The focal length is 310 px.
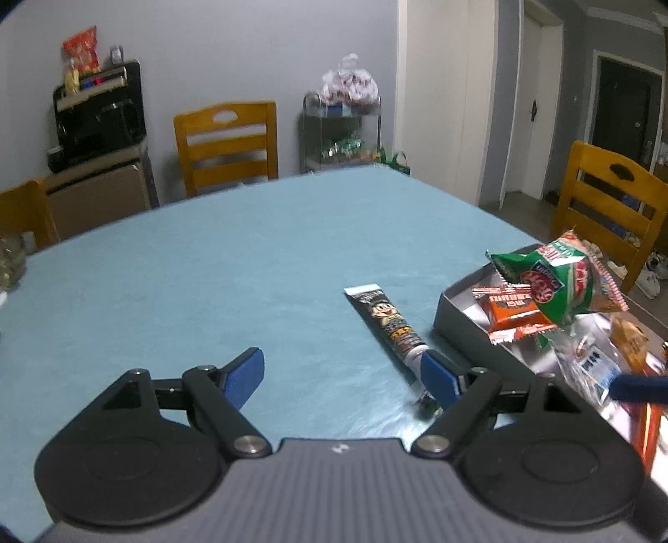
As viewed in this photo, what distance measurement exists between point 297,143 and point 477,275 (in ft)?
4.507

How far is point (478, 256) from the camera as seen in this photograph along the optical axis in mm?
372

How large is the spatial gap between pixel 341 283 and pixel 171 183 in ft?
4.137

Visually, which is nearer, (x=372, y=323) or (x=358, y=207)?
(x=372, y=323)

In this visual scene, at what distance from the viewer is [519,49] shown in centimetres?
167.8

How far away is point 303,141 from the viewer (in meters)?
1.437

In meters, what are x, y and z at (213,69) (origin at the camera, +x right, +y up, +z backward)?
(-0.541, 0.897, -1.039)

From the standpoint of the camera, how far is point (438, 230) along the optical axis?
0.428 meters

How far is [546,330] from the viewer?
19.0 centimetres

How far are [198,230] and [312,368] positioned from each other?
30.8 centimetres

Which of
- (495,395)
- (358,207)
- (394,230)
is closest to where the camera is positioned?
(495,395)

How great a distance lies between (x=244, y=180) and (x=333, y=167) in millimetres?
410

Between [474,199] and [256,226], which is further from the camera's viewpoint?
[474,199]

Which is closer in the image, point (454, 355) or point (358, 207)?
point (454, 355)

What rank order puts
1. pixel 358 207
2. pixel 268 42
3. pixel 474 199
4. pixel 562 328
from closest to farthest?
pixel 562 328
pixel 358 207
pixel 268 42
pixel 474 199

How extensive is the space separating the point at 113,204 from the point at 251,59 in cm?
86.1

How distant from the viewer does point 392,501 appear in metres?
0.040

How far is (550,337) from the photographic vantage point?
0.678 feet

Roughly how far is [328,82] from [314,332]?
1.282 metres

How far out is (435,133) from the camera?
1.940 metres

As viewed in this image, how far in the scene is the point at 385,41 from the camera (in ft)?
4.297

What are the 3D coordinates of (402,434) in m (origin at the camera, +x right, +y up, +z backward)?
(0.043, -0.106, -0.187)

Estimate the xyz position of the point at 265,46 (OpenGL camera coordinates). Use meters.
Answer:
(-0.328, 1.037, -1.081)
